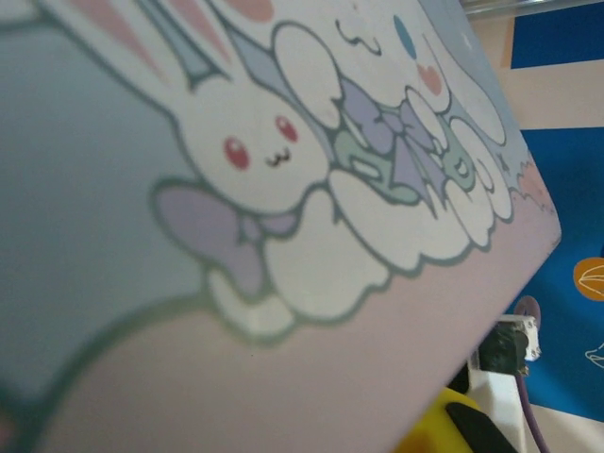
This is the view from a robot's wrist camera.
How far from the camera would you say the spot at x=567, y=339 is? 52.0 centimeters
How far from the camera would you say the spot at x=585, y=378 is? 50.3 centimeters
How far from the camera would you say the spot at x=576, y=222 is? 54.2 centimeters
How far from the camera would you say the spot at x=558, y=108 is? 58.3 centimeters
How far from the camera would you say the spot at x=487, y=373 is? 16.4 centimeters
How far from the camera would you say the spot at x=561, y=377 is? 51.5 centimeters
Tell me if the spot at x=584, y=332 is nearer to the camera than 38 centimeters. no
